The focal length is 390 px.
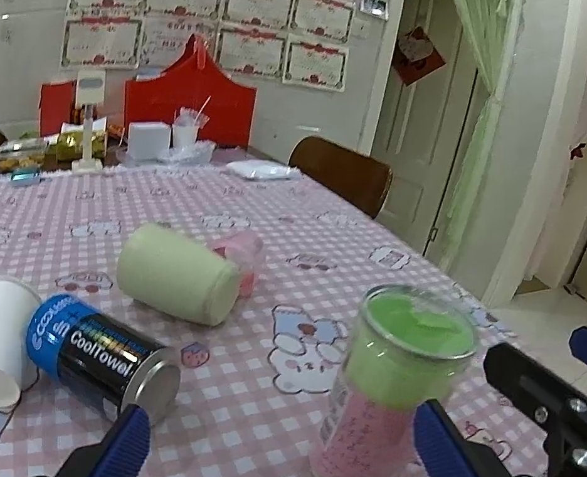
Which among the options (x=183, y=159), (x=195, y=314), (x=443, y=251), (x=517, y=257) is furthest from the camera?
(x=443, y=251)

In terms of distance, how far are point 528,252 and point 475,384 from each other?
2.178 m

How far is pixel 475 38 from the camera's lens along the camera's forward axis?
5.518 ft

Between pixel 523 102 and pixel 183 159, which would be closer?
pixel 183 159

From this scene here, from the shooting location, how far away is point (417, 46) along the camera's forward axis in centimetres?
217.1

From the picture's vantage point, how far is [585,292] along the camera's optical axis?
9.079 feet

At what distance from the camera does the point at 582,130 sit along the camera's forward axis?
1.950 m

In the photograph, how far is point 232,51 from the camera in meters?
1.288

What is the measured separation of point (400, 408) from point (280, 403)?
5.31 inches

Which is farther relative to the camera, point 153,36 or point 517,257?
point 517,257

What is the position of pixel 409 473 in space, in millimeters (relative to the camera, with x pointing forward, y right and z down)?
(238, 88, 169)

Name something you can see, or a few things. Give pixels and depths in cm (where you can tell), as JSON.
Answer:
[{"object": "pale green cup", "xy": [176, 273], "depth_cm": 32.9}, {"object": "pink cup", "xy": [242, 255]}, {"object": "blue-black CoolTowel can", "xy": [105, 357], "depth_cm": 21.3}]

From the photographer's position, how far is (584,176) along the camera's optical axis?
97.23 inches

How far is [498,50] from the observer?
1790 millimetres

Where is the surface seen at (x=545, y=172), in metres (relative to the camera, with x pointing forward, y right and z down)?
(1.843, 1.421, -0.431)

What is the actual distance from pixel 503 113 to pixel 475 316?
2.014 metres

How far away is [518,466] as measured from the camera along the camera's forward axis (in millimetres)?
250

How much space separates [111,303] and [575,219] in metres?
3.401
